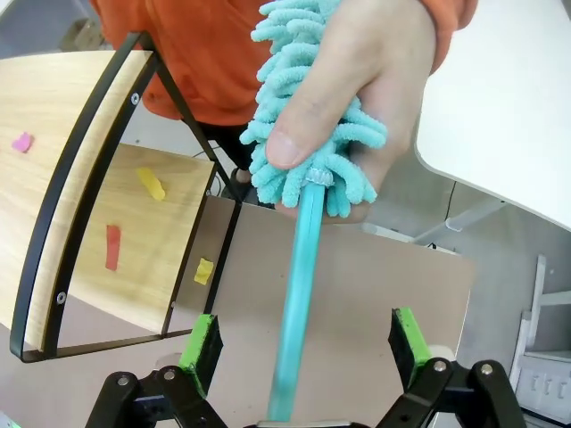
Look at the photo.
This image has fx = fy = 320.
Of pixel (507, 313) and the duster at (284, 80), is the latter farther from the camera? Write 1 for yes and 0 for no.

0

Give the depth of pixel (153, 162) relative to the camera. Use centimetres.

35 cm

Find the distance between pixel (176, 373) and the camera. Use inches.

4 in

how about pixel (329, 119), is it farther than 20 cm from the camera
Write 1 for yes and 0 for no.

0

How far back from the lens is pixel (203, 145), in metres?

0.32 m

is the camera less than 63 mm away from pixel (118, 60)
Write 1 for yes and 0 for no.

0

